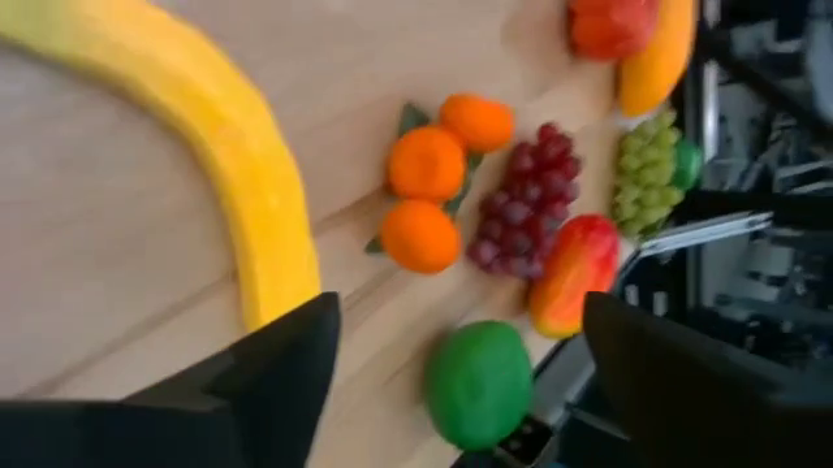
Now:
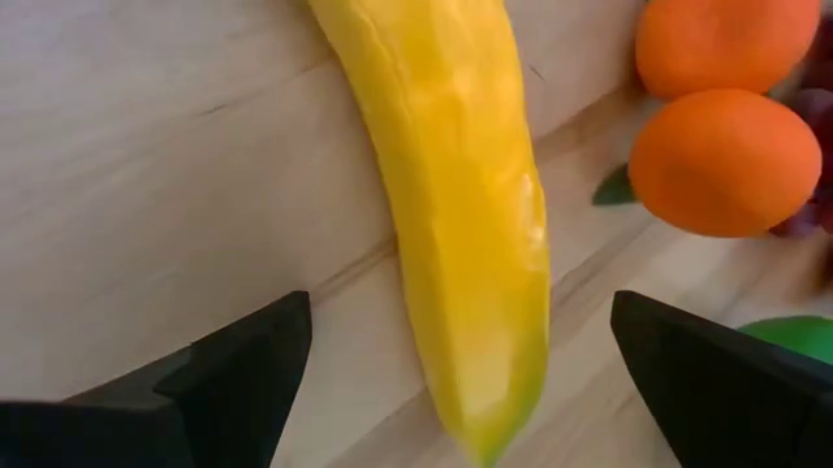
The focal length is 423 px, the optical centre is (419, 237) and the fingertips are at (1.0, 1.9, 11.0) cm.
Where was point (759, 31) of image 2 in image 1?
[435, 175]
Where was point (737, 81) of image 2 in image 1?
[429, 197]
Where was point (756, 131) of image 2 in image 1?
[427, 226]
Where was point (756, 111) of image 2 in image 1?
[429, 217]
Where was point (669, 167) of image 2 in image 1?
[396, 239]
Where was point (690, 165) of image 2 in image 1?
[401, 238]
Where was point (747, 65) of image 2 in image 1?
[432, 190]
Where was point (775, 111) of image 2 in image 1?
[438, 218]
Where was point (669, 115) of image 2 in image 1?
[392, 212]
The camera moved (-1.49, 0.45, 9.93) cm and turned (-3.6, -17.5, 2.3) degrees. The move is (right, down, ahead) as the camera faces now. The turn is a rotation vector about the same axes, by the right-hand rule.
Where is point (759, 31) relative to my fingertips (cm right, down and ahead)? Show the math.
Same point in image 1: (435, 175)
Lens distortion: small
With the camera's turn undone = (435, 175) rotated by (3.6, 17.5, -2.3) degrees = (568, 139)
Shift in x = 568 - 759 = -191 px
Pixels from centre = 568 - 419 = 149 px
Depth = (focal length · move right - pixels from centre · move ahead) / shift = (423 · (-1.49) - 149 · 9.93) / (-191) = (-630.27 - 1479.57) / (-191) = -2109.84 / (-191) = 11.0 cm
Right of the camera ≈ 9.0 cm
Down from the camera ≈ -5.4 cm
From the fingertips = (right, down, depth) - fingertips = (9.0, -5.4, 11.0) - (1.0, 1.9, 11.0) = (8.0, -7.3, 0.0) cm
Between the fingers? no
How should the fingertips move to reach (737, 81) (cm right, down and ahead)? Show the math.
Same point in image 1: (429, 197)
Lens distortion: small
With the camera's turn undone = (429, 197) rotated by (3.6, 17.5, -2.3) degrees = (562, 164)
Shift in x = 562 - 737 = -175 px
Pixels from centre = 562 - 419 = 143 px
Depth = (focal length · move right - pixels from centre · move ahead) / shift = (423 · (-1.49) - 143 · 9.93) / (-175) = (-630.27 - 1419.99) / (-175) = -2050.26 / (-175) = 11.7 cm
Right of the camera = (x - centre x) · depth / focal length = (737 - 419) · 11.7 / 423 = 8.8 cm
Down from the camera = (y - centre y) · depth / focal length = (81 - 237) · 11.7 / 423 = -4.3 cm
From the fingertips = (right, down, depth) - fingertips = (8.8, -4.3, 11.7) - (1.0, 1.9, 11.0) = (7.8, -6.2, 0.7) cm
Between the fingers? no
